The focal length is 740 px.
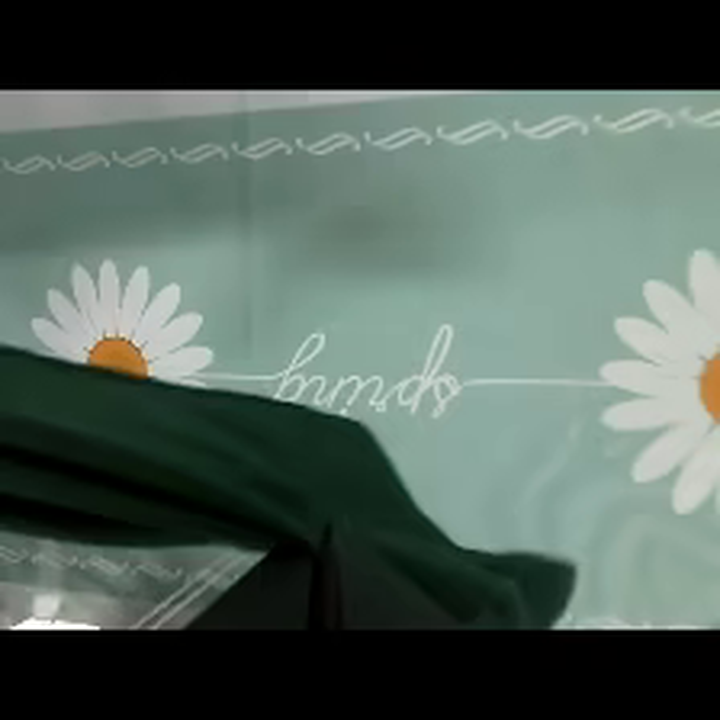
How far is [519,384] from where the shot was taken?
358mm

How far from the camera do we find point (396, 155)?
1.178 feet

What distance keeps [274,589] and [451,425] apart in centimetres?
23.8

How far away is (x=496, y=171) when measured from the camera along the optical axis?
0.346 m

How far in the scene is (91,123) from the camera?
0.400 meters

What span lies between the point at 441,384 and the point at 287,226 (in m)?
0.113

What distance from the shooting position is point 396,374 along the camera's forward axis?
0.376 metres

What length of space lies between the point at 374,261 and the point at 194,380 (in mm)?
120

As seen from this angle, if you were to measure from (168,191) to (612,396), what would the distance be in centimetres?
25.0

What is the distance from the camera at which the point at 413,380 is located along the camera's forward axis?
374 mm

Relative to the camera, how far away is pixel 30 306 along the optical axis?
43.1 cm

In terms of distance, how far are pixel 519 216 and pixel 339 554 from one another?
234 millimetres

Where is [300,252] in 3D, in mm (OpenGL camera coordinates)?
(-6, 76, -380)

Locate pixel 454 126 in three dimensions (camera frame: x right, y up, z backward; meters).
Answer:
(0.067, 0.129, -0.349)

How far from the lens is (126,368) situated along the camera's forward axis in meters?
0.421

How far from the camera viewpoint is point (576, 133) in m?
0.333

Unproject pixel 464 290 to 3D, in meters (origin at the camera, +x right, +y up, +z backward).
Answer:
(0.074, 0.053, -0.359)

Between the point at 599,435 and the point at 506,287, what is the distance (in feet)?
0.275
